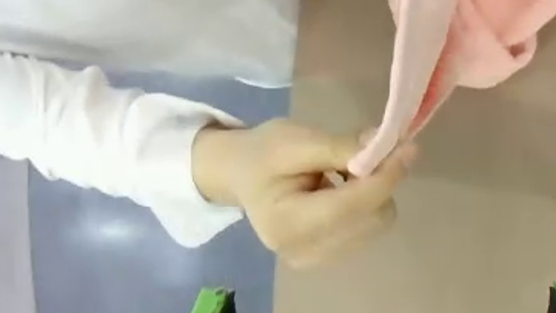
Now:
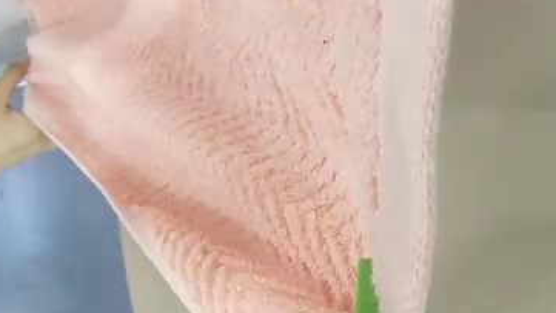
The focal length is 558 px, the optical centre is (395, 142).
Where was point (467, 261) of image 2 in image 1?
[554, 237]
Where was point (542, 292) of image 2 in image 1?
out of view
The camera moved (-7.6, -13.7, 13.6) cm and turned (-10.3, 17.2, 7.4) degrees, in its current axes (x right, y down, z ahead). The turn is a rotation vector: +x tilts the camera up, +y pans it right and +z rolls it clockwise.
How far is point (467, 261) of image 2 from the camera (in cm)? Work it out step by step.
Match in image 1: (554, 237)
Lens distortion: too large to triangulate
Estimated depth ≈ 54.1 cm
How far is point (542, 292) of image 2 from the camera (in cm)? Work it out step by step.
Match in image 1: out of view, so can't triangulate
Estimated depth ≈ 53.7 cm
